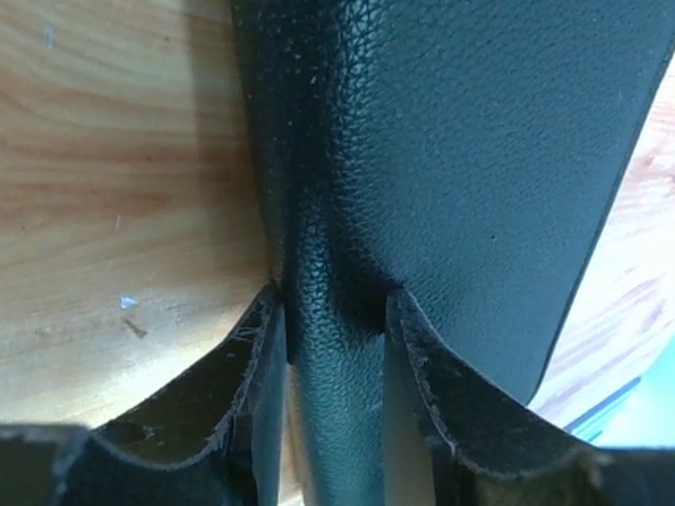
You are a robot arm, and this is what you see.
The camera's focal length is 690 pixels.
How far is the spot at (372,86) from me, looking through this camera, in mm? ~108 millimeters
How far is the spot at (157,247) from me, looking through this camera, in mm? ~123 millimeters
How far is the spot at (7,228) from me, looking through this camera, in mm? ~100 millimeters
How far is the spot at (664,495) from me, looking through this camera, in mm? ~33 millimeters
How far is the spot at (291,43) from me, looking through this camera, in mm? ~99 millimeters
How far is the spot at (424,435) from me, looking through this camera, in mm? ~79 millimeters
